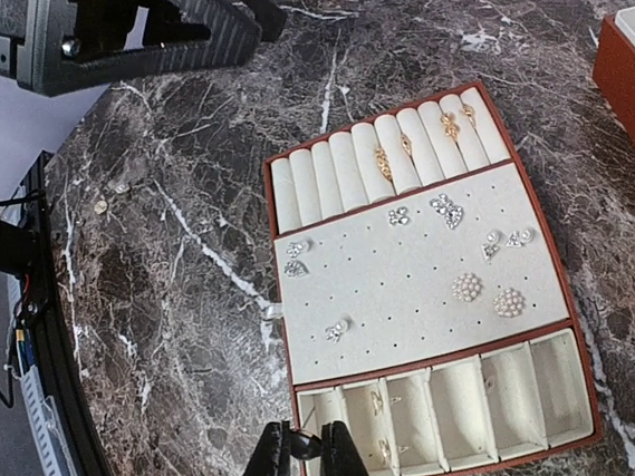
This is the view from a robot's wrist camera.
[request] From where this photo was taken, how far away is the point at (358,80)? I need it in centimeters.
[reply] 28.0 cm.
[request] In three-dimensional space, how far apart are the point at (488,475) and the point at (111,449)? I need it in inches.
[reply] Looks like 11.6 in.
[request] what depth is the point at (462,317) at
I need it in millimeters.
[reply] I'd estimate 175 mm.
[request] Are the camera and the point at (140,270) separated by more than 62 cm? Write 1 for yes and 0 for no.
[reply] 0
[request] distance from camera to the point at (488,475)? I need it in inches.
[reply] It's roughly 6.4 in from the lens.
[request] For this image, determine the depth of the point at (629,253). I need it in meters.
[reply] The camera is 0.165 m from the point at (629,253).
